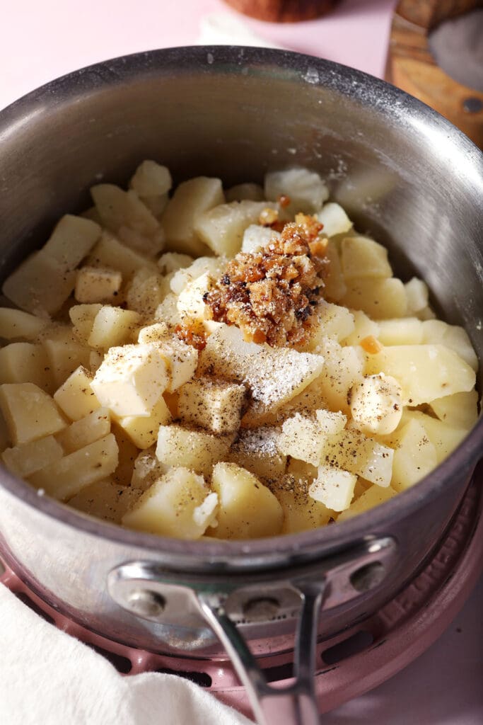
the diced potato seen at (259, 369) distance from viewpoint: 43 cm.
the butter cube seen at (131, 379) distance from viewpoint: 40 cm.
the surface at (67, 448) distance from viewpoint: 41 cm.
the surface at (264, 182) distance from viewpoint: 51 cm.
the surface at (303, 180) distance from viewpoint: 50 cm.
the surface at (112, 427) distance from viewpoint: 42 cm.
